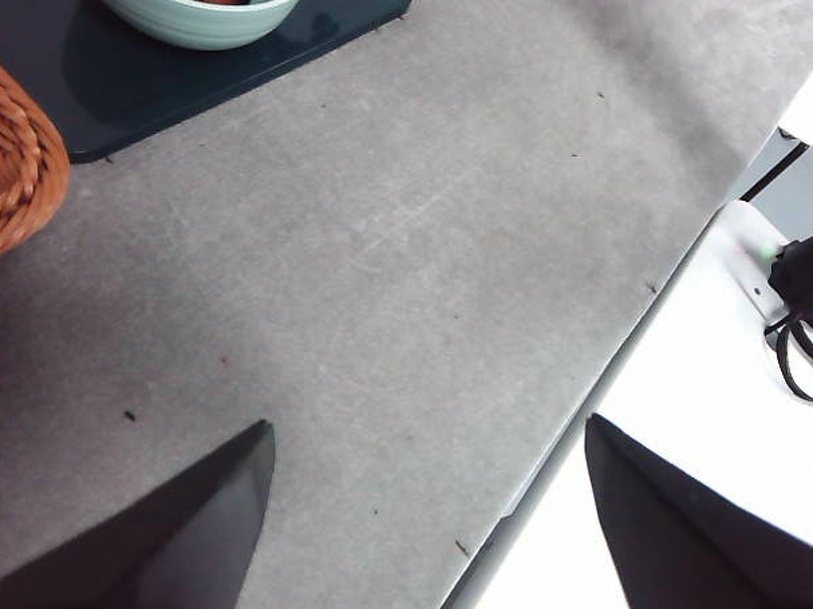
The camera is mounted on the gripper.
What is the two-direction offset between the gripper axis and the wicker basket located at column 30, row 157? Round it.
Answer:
left: 14 cm; up: 4 cm
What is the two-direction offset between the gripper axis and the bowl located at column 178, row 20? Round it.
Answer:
left: 12 cm; up: 9 cm
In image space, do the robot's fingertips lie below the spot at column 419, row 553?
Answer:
no
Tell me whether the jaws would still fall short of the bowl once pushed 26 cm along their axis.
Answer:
no
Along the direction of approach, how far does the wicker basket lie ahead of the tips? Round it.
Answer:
11 cm
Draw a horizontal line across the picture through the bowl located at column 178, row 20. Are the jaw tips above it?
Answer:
no
